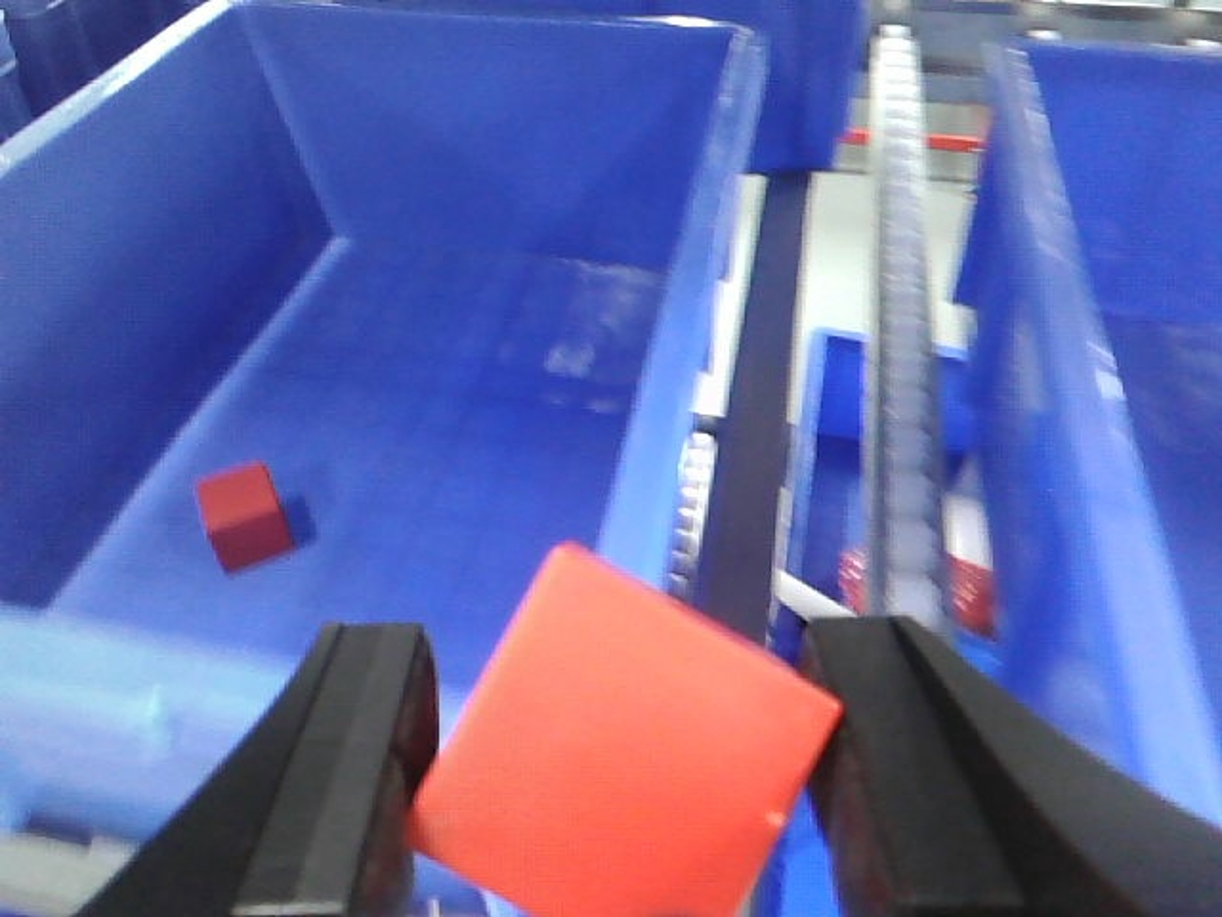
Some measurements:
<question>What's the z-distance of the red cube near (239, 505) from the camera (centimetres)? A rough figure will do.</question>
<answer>47 centimetres.</answer>
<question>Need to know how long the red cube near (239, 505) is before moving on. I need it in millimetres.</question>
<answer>49 millimetres.</answer>
